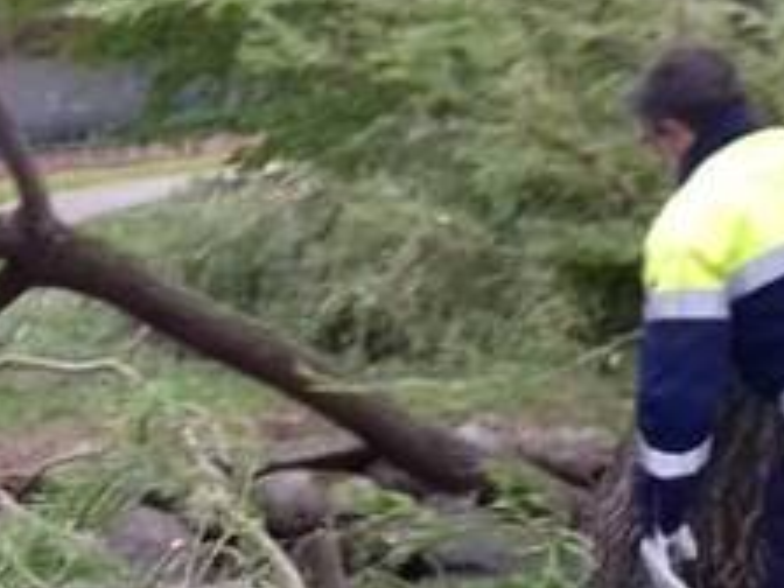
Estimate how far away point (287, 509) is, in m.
5.840
